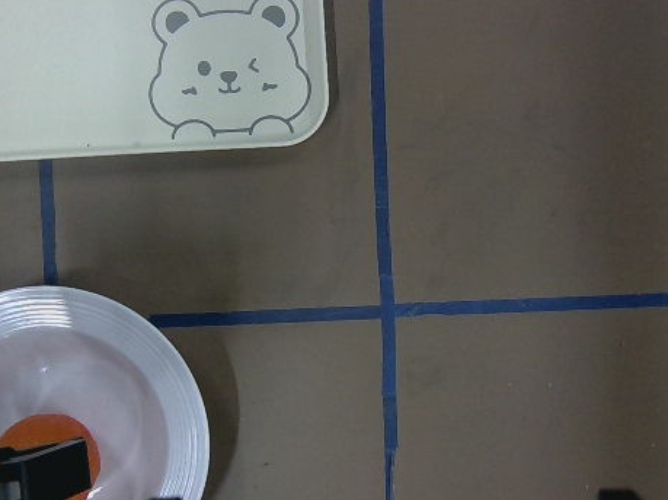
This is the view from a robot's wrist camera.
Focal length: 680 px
### Measure the plate @ (181, 412) to the tray @ (44, 34), straight line.
a: 28.7 cm
b: 17.6 cm
c: 6.7 cm
d: 10.8 cm
a: 28.7 cm

### What's the depth of the plate @ (181, 412) in this frame?
a: 24.9 cm
b: 46.6 cm
c: 87.4 cm
b: 46.6 cm

### Guess how far the tray @ (44, 34) is from the lens.
a: 31.4 cm
b: 48.9 cm
b: 48.9 cm

### So is point (384, 460) further from the camera than 76 cm, would you say?
a: No
b: Yes
a: No

